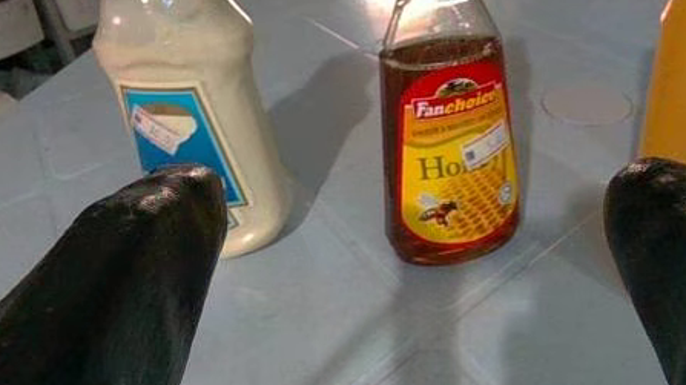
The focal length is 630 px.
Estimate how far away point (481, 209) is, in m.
0.242
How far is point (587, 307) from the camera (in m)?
0.231
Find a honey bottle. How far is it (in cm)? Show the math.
Position in the image: (451, 140)
Opposite edges: (384, 39), (499, 34)
Apparent size = √((499 − 384)² + (39 − 34)²) = 115 px
Physical size ≈ 4.1 cm
Depth = focal length × physical size / apparent size = 630 × 4.1 / 115 = 22.5 cm
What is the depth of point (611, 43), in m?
0.425
